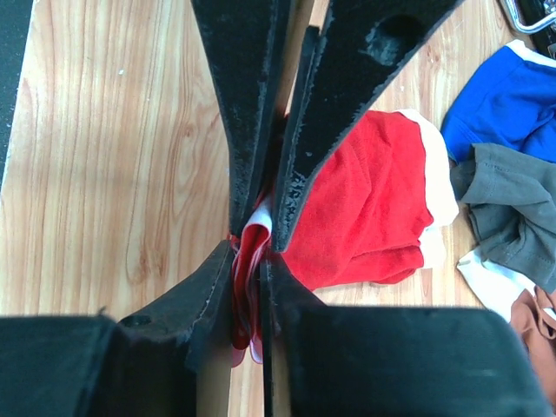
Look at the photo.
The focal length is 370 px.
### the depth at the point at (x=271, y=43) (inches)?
It's about 2.6 in away.

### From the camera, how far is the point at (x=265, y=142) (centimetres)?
About 8.7 cm from the camera.

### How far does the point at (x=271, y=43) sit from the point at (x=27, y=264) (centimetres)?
Roughly 13.7 cm.

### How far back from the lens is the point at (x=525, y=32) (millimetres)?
The point at (x=525, y=32) sits about 387 mm away.

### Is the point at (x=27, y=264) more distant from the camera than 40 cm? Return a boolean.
False

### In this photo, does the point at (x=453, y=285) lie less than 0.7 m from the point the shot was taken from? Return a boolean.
True

